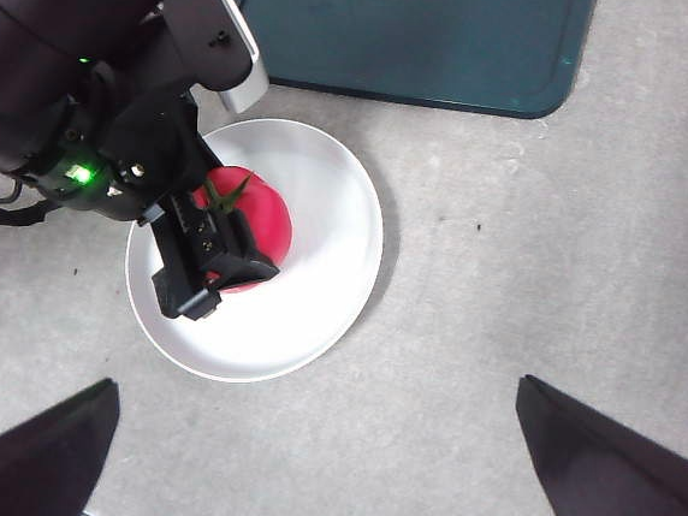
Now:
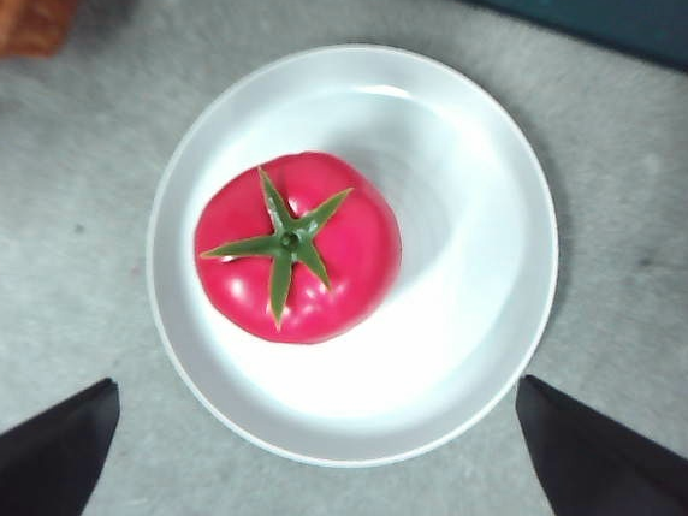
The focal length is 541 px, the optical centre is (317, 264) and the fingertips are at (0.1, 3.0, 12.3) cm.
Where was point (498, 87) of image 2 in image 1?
[341, 133]
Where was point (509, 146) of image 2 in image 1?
[348, 162]
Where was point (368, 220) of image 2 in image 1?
[265, 195]
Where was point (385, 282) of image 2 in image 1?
[277, 242]
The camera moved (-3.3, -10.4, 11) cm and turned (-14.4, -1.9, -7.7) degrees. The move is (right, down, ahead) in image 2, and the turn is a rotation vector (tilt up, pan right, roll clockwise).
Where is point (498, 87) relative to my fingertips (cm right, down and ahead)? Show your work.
In image 1: (341, 133)
Lens distortion: small
Without the rotation = (341, 133) rotated by (14.4, 1.9, 7.7) degrees = (391, -18)
Parallax in x = 391 − 498 = -107 px
Pixels from centre = 391 − 317 = 74 px
Depth = (focal length × move right − pixels from centre × move ahead) ÷ parallax = (541 × (-3.3) − 74 × 11) ÷ (-107) = (-1785.3 − 814) ÷ (-107) = -2599.3 ÷ (-107) = 24.3 cm
Right of the camera = (x − centre x) × depth ÷ focal length = (498 − 317) × 24.3 ÷ 541 = 8.1 cm
Down from the camera = (y − centre y) × depth ÷ focal length = (87 − 264) × 24.3 ÷ 541 = -8.0 cm
Offset = (right, down, depth) − fingertips = (8.1, -8.0, 24.3) − (0.1, 3.0, 12.3) = (8.0, -11.0, 12.0) cm
Between the fingers? no
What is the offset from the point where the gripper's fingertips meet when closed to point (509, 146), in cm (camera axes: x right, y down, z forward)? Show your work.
In image 1: (348, 162)
Lens distortion: small
Without the rotation = (348, 162) rotated by (14.4, 1.9, 7.7) degrees = (394, 18)
Parallax in y = 18 − 146 = -128 px
Pixels from centre = 18 − 264 = -246 px
Depth = (focal length × move down − pixels from centre × move ahead) ÷ parallax = (541 × (-10.4) − (-246) × 11) ÷ (-128) = (-5626.4 − (-2706)) ÷ (-128) = -2920.4 ÷ (-128) = 22.8 cm
Right of the camera = (x − centre x) × depth ÷ focal length = (509 − 317) × 22.8 ÷ 541 = 8.1 cm
Down from the camera = (y − centre y) × depth ÷ focal length = (146 − 264) × 22.8 ÷ 541 = -5.0 cm
Offset = (right, down, depth) − fingertips = (8.1, -5.0, 22.8) − (0.1, 3.0, 12.3) = (8.0, -8.0, 10.5) cm
Between the fingers? no
